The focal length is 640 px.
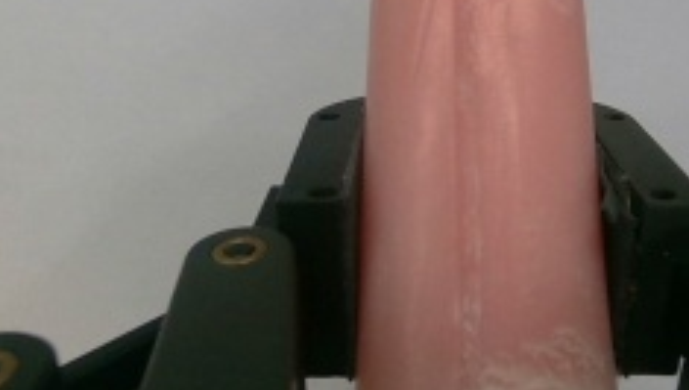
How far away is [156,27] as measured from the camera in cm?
22.7

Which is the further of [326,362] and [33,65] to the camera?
[33,65]

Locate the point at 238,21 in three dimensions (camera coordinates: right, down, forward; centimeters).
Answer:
(-3.6, -6.0, 22.5)

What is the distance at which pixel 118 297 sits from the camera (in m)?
0.19

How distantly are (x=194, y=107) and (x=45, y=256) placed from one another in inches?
2.46

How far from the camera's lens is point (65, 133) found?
0.705ft

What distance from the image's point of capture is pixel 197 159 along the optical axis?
0.678 ft

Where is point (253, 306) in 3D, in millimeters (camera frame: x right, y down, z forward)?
(-9, 11, 68)

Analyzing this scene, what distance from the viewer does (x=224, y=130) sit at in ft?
0.69

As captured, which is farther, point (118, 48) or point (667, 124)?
point (118, 48)

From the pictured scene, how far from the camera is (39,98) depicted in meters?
0.22

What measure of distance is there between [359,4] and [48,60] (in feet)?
0.35

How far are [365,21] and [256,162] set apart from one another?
6.3cm

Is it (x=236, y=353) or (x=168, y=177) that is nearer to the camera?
(x=236, y=353)

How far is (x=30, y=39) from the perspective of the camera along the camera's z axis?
0.23m

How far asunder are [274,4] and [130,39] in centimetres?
5.0

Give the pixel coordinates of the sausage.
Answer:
(479,180)

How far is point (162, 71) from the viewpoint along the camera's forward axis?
0.22 meters
